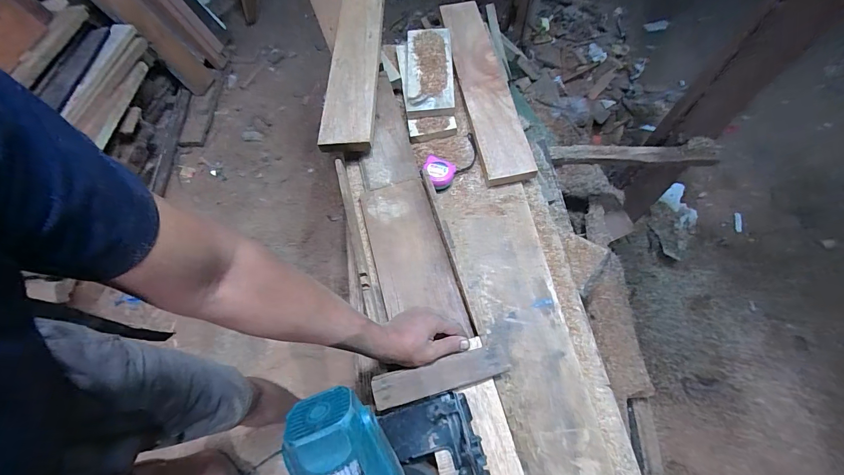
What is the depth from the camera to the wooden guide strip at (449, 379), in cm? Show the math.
Edges: (373, 395), (508, 357)
True size parallel to the image plane ≈ 19.9 cm
Apparent size = √((508 − 373)² + (395 − 357)²) = 140 px
Focal length ≈ 380 px
Distance = focal length × true size / apparent size = 380 × 19.9 / 140 = 54.0 cm
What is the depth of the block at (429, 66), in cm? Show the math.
Edges: (425, 29), (430, 116)
True size parallel to the image plane ≈ 20.7 cm
Apparent size = √((430 − 425)² + (116 − 29)²) = 87 px
Distance = focal length × true size / apparent size = 380 × 20.7 / 87 = 90.4 cm
